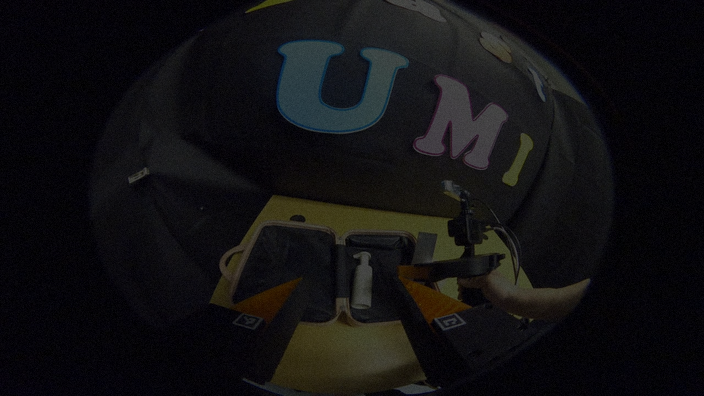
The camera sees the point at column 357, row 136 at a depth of 435 millimeters.
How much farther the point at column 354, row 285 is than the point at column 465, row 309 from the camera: 302 millimeters.
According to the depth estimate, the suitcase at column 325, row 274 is 368 millimeters from the camera.
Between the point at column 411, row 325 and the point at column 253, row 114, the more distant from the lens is the point at column 253, row 114.
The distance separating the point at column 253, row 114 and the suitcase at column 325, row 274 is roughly 490 millimeters.
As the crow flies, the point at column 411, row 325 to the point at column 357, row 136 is 453 millimeters.
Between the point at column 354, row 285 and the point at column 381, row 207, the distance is 381 millimeters.
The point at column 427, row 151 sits 486 millimeters from the camera.
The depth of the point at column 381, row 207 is 685 millimeters.
